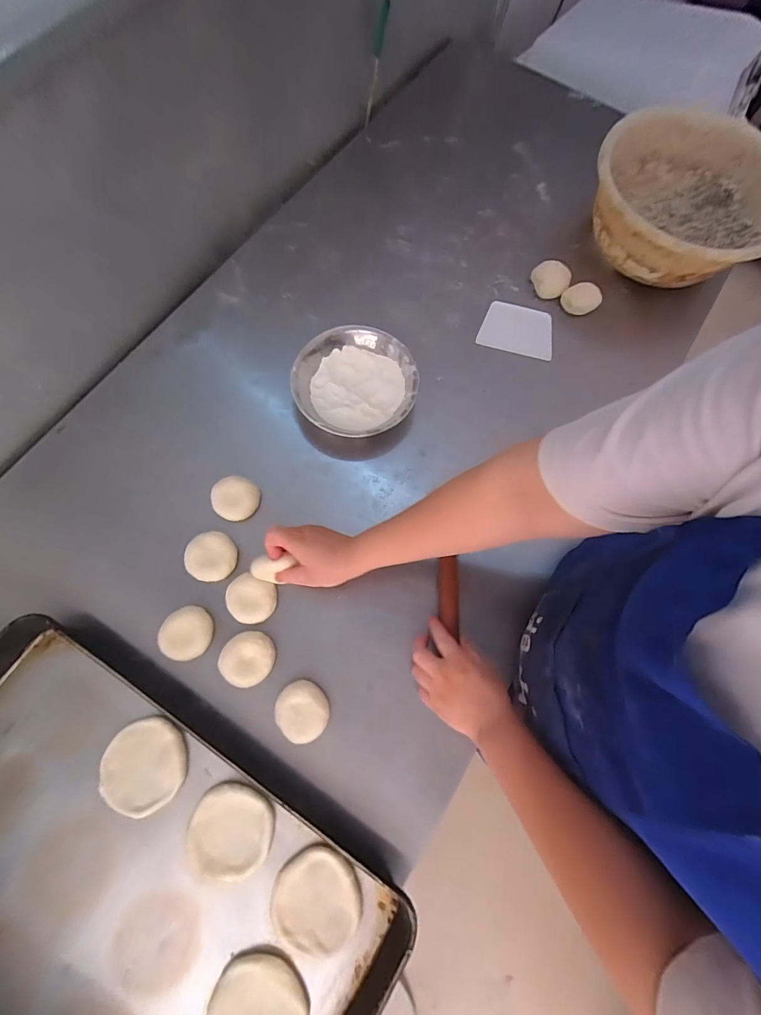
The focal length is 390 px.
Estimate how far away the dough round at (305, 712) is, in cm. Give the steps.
Edges: (302, 679), (302, 745)
Real size ≈ 8.6 cm
Size in pixels = 745 − 679 = 66 px
Depth = focal length × real size ÷ size in pixels = 390 × 8.6 ÷ 66 = 50.8 cm
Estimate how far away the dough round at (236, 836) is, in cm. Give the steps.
Edges: (230, 780), (230, 880)
Real size ≈ 12.2 cm
Size in pixels = 880 − 780 = 100 px
Depth = focal length × real size ÷ size in pixels = 390 × 12.2 ÷ 100 = 47.6 cm
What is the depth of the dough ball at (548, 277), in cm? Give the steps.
Edges: (529, 279), (571, 279)
Real size ≈ 7.6 cm
Size in pixels = 571 − 529 = 42 px
Depth = focal length × real size ÷ size in pixels = 390 × 7.6 ÷ 42 = 70.6 cm
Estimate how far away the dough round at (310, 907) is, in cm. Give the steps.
Edges: (316, 843), (316, 957)
Real size ≈ 13.3 cm
Size in pixels = 957 − 843 = 114 px
Depth = focal length × real size ÷ size in pixels = 390 × 13.3 ÷ 114 = 45.5 cm
